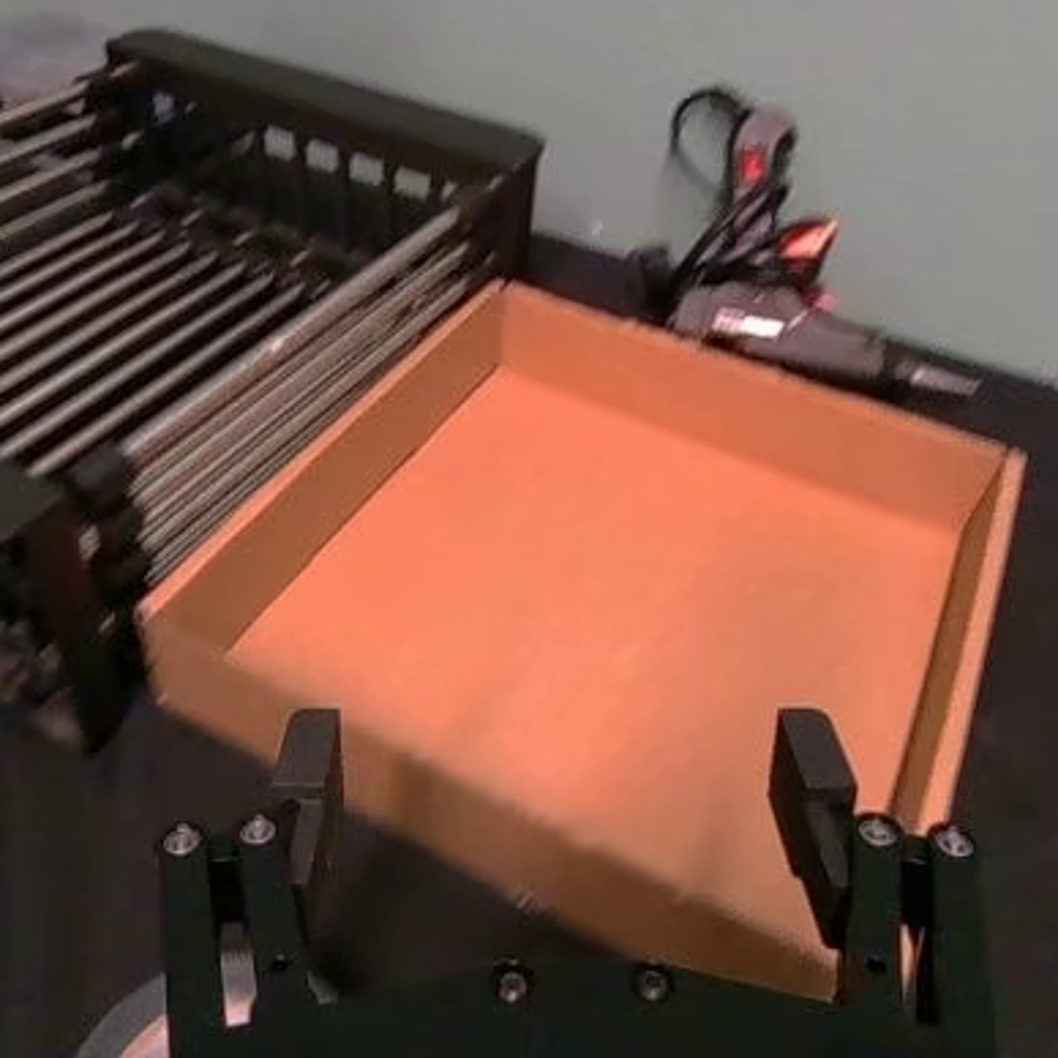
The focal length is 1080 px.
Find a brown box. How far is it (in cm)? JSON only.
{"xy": [590, 541], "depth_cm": 36.5}
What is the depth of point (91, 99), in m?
0.467
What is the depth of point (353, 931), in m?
0.256
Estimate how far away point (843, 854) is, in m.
0.157
